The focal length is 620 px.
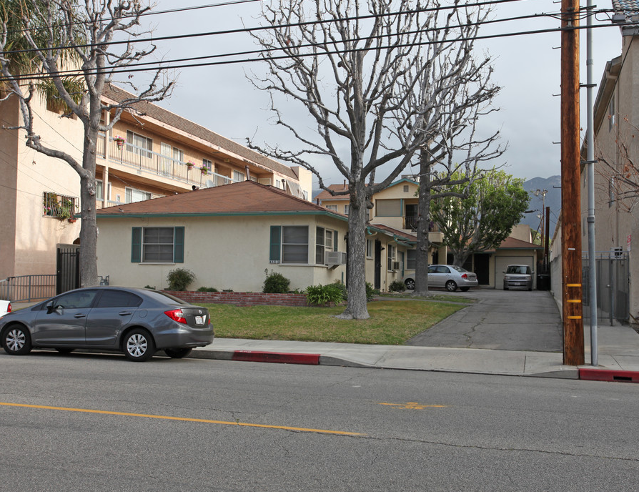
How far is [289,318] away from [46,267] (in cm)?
1398

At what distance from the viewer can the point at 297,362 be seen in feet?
42.2

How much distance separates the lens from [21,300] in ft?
79.7

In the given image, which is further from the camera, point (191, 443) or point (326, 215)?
point (326, 215)

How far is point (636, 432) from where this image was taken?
6.80 meters

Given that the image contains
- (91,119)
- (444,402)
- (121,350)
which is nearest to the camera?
(444,402)

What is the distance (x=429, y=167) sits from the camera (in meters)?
29.2

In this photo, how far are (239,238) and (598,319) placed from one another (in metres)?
12.5

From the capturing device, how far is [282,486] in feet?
15.9

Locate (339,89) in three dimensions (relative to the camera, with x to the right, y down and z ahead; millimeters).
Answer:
(606, -4656, 18536)

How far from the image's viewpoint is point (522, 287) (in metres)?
42.6

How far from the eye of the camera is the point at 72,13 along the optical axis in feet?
60.7

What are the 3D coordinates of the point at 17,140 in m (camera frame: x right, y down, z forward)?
(-12.35, -4.31, 25.33)

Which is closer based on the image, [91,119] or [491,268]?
[91,119]

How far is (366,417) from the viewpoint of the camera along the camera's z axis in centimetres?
728

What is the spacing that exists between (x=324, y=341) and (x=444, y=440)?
29.0ft

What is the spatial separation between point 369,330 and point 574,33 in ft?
27.6

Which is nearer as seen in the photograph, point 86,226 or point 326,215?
point 86,226

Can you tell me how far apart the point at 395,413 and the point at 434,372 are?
429cm

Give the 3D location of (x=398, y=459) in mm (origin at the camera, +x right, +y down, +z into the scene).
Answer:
(717, 1937, 5623)

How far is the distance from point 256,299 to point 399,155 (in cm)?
724

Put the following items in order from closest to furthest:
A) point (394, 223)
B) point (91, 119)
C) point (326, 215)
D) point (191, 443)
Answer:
point (191, 443) → point (91, 119) → point (326, 215) → point (394, 223)

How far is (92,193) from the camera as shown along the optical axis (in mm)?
18480
